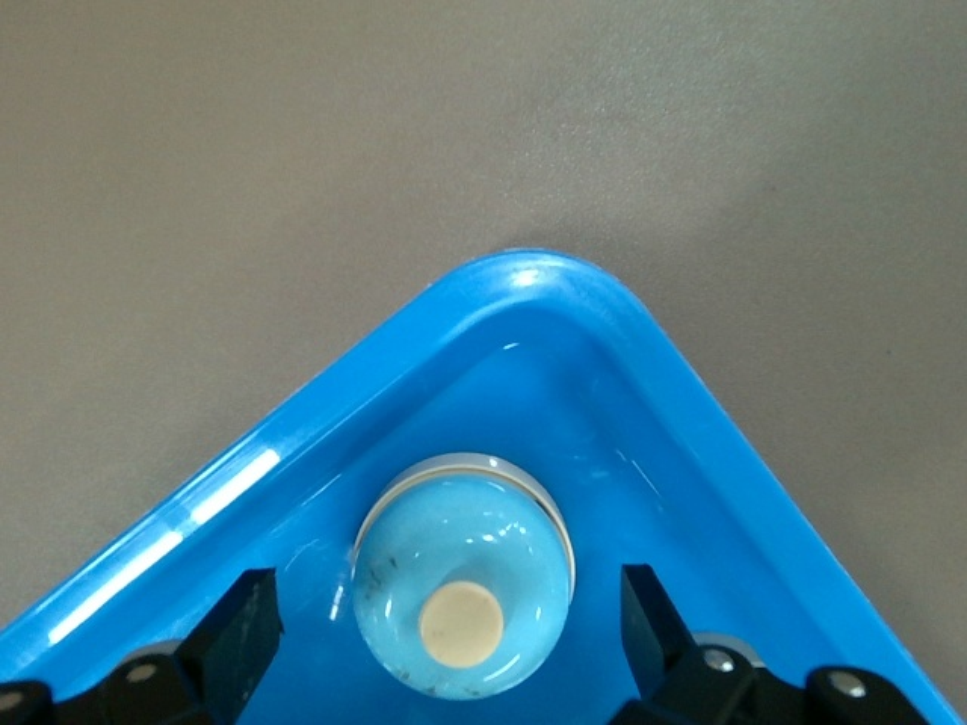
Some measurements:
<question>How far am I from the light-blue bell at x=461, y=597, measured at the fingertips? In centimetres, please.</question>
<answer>From the end effector fingertips to the light-blue bell at x=461, y=597 it is 3.0 centimetres.</answer>
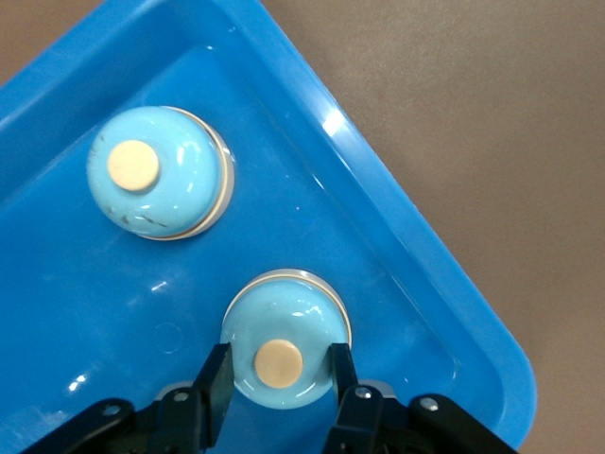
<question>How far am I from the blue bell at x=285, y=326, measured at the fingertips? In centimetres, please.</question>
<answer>From the end effector fingertips to the blue bell at x=285, y=326 it is 2.6 centimetres.</answer>
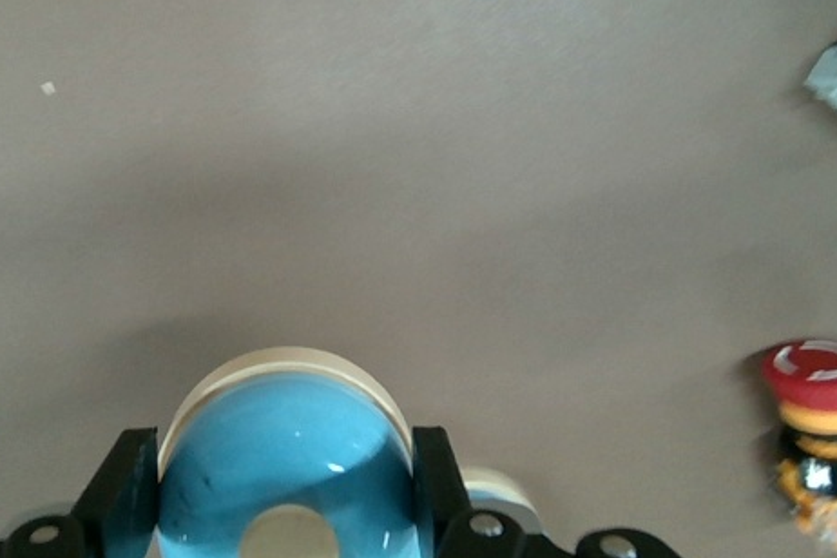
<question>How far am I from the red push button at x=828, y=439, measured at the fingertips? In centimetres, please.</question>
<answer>From the end effector fingertips to the red push button at x=828, y=439 it is 23.5 centimetres.</answer>
